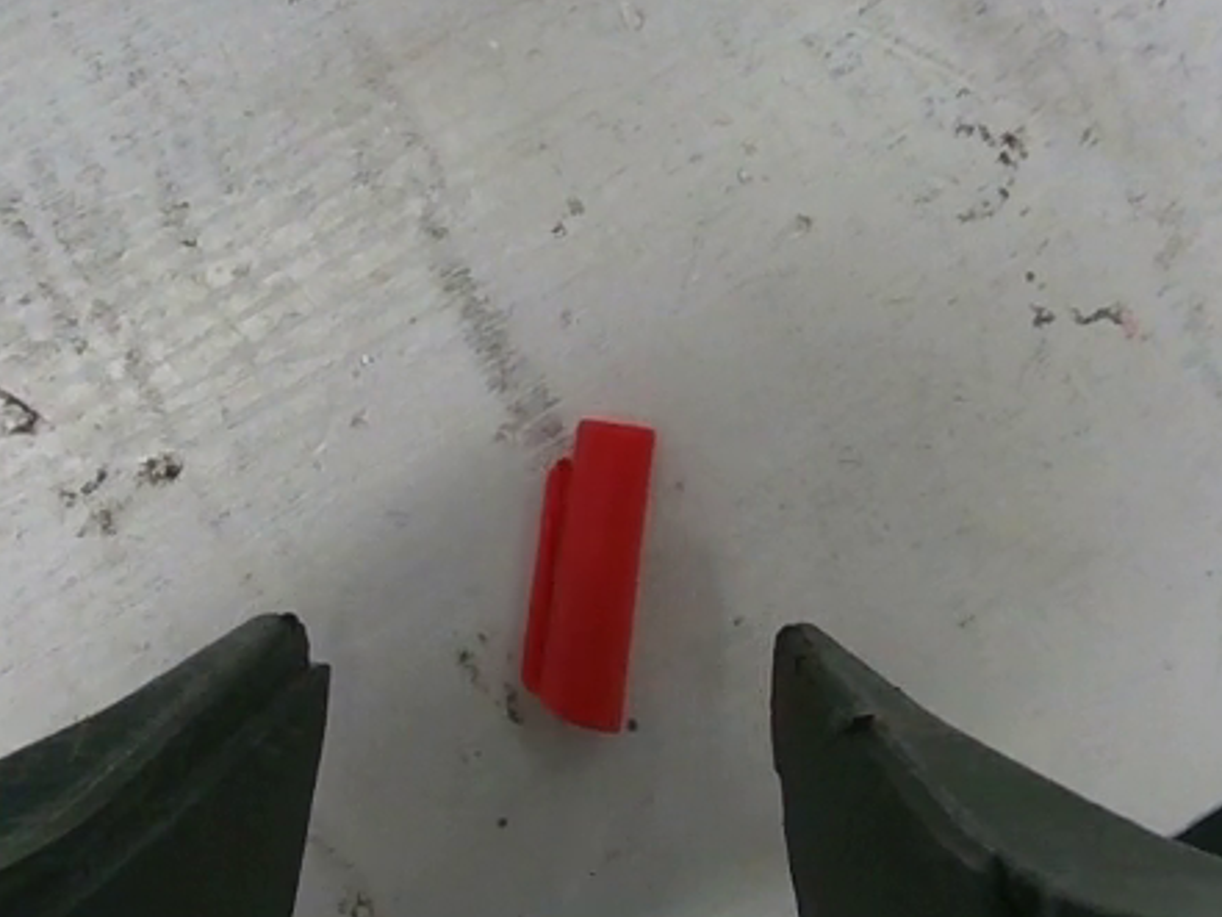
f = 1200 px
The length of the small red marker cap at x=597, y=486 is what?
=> approximately 4.1 centimetres
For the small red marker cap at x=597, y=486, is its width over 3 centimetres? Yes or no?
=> no
